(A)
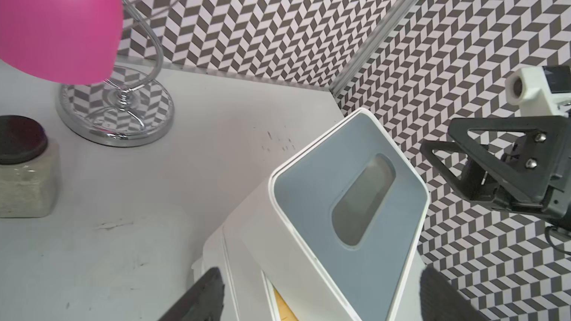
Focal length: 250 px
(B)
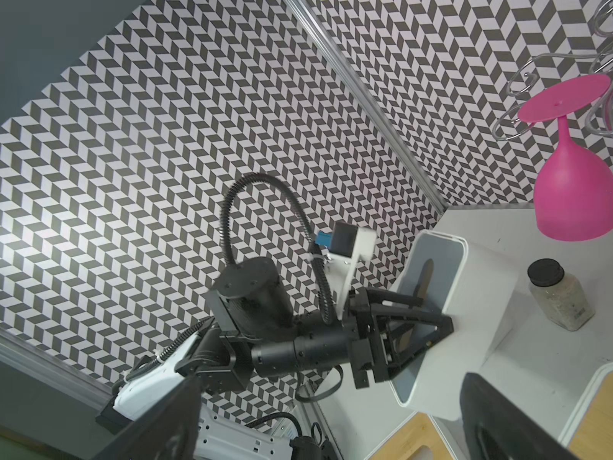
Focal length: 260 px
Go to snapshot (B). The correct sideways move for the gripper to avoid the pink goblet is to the left.
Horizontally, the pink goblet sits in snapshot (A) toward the left.
